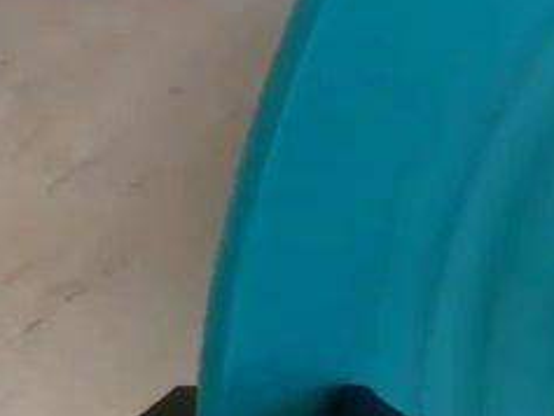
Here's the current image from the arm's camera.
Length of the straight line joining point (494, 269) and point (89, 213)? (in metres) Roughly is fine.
0.06 m.
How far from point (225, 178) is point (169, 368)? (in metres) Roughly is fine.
0.03 m.
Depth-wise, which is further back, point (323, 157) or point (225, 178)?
Point (225, 178).
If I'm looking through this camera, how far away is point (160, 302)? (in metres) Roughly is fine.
0.13 m.
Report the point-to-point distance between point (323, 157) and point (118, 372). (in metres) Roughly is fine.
0.06 m.
